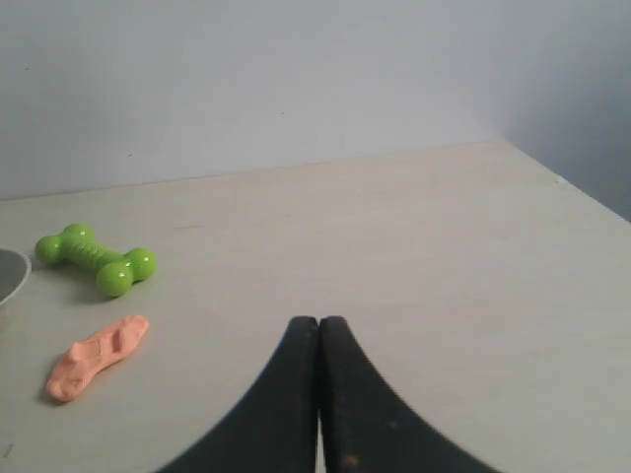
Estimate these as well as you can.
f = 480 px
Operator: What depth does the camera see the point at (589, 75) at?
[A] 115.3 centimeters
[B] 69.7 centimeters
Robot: [B] 69.7 centimeters
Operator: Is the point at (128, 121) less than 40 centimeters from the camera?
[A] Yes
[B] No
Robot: [B] No
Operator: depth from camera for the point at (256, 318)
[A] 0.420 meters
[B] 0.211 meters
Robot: [A] 0.420 meters
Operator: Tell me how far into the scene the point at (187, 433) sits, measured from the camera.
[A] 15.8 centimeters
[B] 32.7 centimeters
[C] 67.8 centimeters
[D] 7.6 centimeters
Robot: [B] 32.7 centimeters
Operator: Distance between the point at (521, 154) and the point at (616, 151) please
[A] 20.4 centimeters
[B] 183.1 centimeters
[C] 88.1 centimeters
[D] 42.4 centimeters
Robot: [A] 20.4 centimeters
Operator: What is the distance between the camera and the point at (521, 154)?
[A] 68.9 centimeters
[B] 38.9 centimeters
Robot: [A] 68.9 centimeters
